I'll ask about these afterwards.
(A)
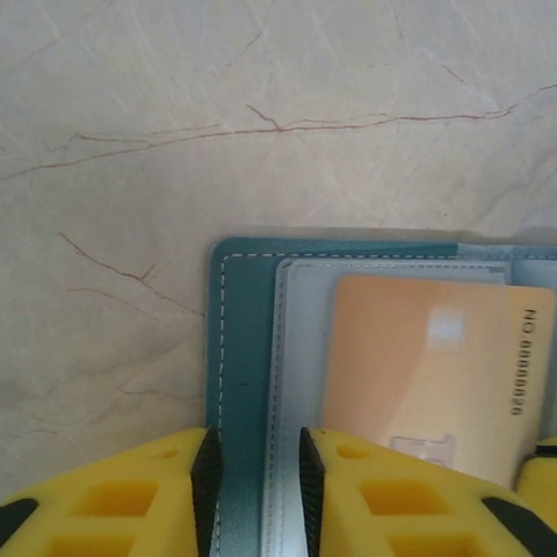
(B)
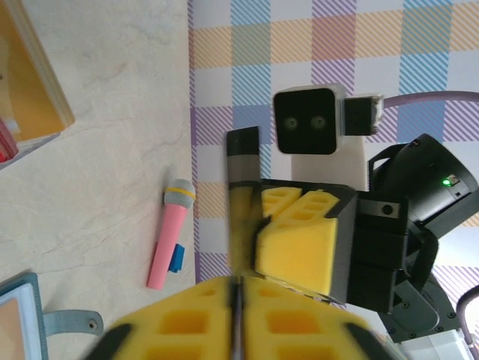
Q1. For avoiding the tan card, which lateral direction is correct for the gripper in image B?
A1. Right

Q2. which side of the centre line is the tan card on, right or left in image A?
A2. Right

